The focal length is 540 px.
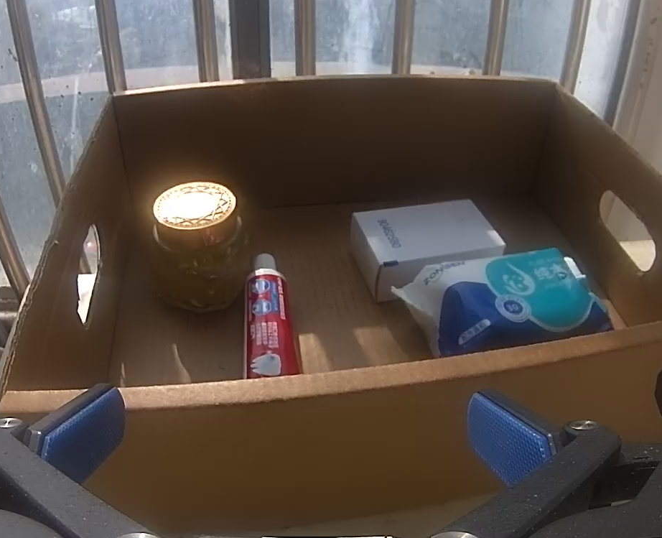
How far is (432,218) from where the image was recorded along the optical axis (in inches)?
14.83

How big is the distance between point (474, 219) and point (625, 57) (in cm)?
49.8

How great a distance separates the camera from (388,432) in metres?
0.193

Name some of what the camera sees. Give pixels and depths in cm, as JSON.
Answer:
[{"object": "box", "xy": [367, 439], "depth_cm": 19.3}]

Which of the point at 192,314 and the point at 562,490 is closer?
the point at 562,490

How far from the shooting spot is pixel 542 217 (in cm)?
44.7

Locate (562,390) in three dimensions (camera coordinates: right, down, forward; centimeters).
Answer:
(9.4, 4.9, 20.0)

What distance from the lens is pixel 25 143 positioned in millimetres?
639

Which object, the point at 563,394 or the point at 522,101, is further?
the point at 522,101

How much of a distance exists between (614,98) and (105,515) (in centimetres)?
83.9

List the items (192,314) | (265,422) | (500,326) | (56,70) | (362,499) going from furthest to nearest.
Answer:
1. (56,70)
2. (192,314)
3. (500,326)
4. (362,499)
5. (265,422)

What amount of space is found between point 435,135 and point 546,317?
19.4 cm

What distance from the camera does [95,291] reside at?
0.981ft

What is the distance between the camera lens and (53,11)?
1.739 ft

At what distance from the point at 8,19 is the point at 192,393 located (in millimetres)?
609

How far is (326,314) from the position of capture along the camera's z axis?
1.154ft

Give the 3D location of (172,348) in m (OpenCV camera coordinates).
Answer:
(-0.099, 0.050, 0.324)

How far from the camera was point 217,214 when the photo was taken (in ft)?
1.059
